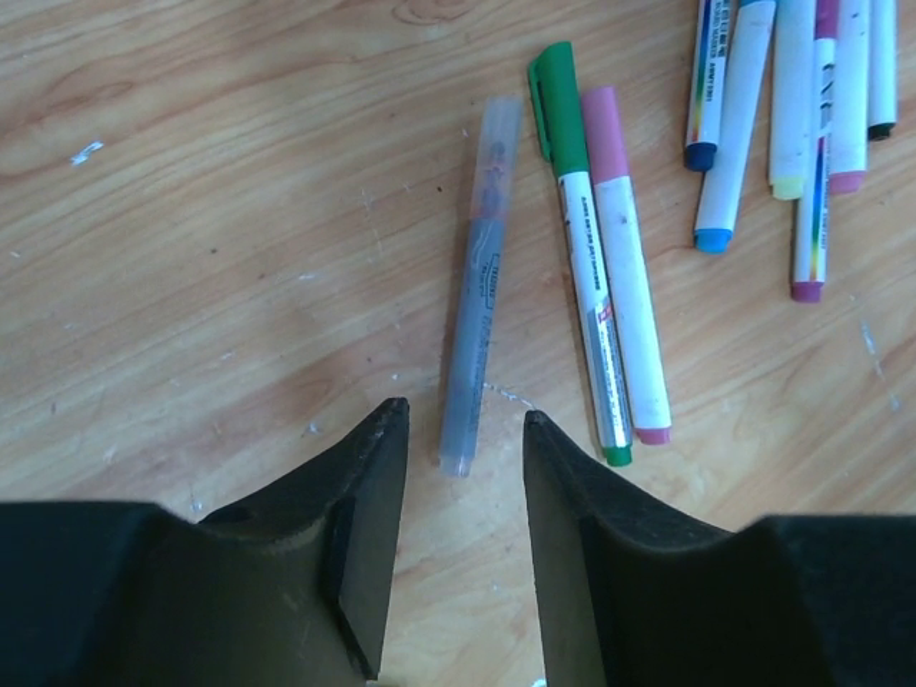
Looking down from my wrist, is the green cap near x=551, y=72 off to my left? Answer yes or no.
no
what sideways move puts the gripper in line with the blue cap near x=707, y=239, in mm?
right: 86 millimetres
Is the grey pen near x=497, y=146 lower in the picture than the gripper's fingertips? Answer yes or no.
no
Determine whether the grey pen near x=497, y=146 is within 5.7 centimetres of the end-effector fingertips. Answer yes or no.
no
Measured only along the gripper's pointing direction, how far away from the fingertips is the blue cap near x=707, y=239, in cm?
7.9 centimetres
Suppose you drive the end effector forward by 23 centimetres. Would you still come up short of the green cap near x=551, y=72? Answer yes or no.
no
